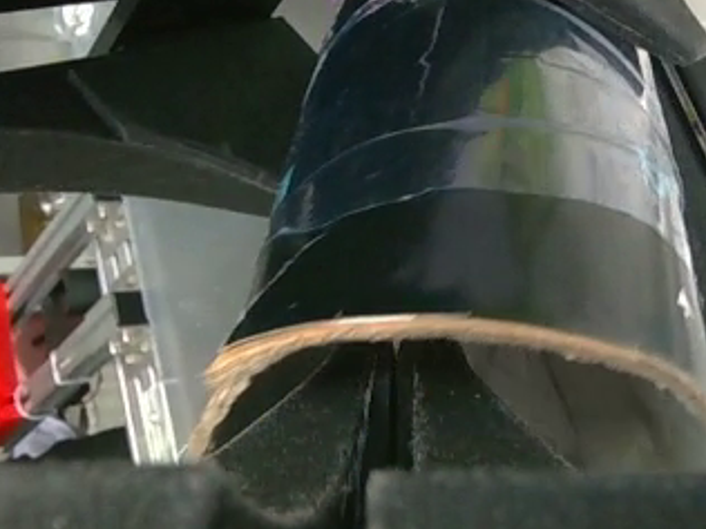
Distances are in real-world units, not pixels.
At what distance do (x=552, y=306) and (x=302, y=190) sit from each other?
0.044m

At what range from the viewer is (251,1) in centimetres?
19.8

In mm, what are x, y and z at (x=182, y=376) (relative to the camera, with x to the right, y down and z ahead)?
(-133, 87, 720)

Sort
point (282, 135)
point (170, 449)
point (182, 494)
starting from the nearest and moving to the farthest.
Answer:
point (182, 494) < point (282, 135) < point (170, 449)

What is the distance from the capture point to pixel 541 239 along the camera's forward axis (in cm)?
9.9

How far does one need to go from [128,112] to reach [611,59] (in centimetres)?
9.0

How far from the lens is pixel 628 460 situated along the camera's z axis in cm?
12.2

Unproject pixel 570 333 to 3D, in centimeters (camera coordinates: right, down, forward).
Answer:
(2.3, 0.7, 9.0)

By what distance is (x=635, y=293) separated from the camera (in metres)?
0.099

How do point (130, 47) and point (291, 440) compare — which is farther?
point (130, 47)

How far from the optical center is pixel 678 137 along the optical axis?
0.353 meters

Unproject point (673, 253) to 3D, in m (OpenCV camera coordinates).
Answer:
(0.042, -0.001, 0.113)

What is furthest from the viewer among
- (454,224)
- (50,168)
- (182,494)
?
(50,168)

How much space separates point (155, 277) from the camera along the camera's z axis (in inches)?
29.57

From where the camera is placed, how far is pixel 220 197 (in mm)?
183

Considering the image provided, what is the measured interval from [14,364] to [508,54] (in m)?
0.935

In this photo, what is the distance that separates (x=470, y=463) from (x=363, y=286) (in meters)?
0.025

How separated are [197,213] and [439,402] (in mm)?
610

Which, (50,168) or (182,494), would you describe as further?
(50,168)

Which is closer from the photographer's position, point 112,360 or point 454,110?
point 454,110

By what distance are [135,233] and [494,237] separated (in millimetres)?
712

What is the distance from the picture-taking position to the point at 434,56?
0.421ft

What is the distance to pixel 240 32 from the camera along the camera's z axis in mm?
201
